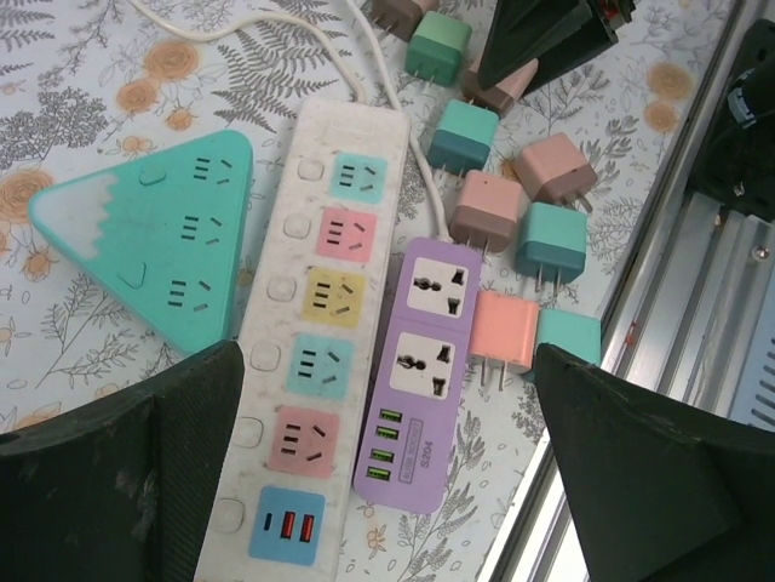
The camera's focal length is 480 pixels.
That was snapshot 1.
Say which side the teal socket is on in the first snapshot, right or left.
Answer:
right
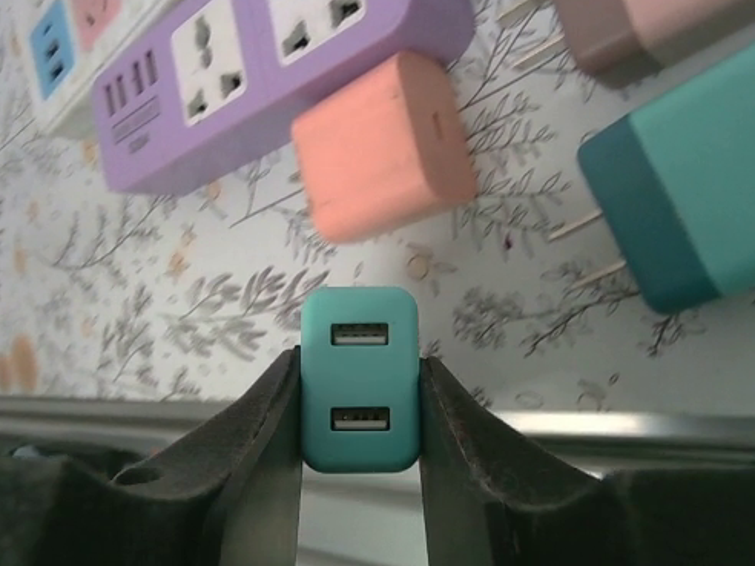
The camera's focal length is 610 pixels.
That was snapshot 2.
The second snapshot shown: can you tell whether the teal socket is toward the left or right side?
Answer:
right
